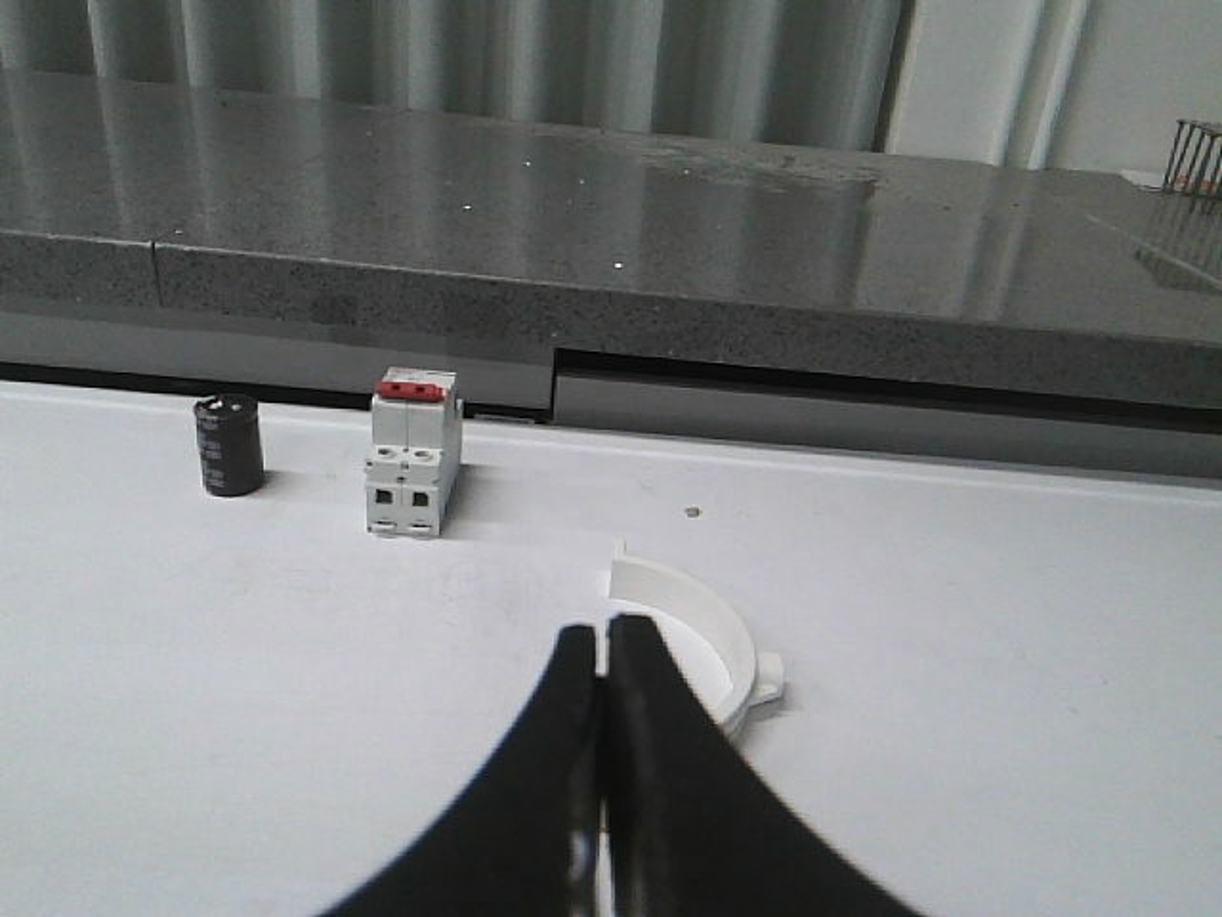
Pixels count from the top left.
Prompt: Laying a cloth over one half of the frame, left or right, which half leaves the breaker uncovered?
a: left b: right
Response: b

Prompt: Sliding the camera sideways to get the breaker out of the shot quickest, which way should it move, left or right?
a: left b: right
Response: b

Prompt: Should a centred tool travel towards or away from the right side of the frame to grab the black cylinder at (226, 419)?
a: towards b: away from
Response: b

